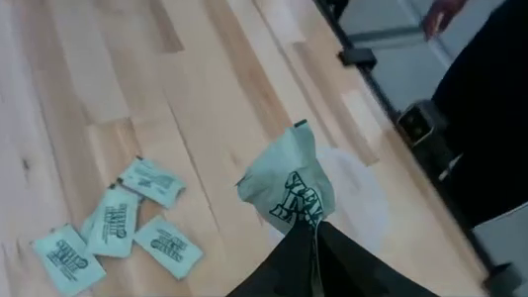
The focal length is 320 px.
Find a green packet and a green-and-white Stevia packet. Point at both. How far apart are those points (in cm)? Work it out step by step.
Green packet: at (160, 239), depth: about 30.5 cm
Green-and-white Stevia packet: at (149, 179), depth: about 32.6 cm
Offset in the image plane: about 6.0 cm
Depth offset = 32.6 - 30.5 = 2.1 cm
Total distance = sqrt(offset in the image plane^2 + depth offset^2) = sqrt(6.0^2 + 2.1^2) = 6.4 cm
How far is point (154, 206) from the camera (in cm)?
31.9
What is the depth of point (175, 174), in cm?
33.8
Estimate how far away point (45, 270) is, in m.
0.272
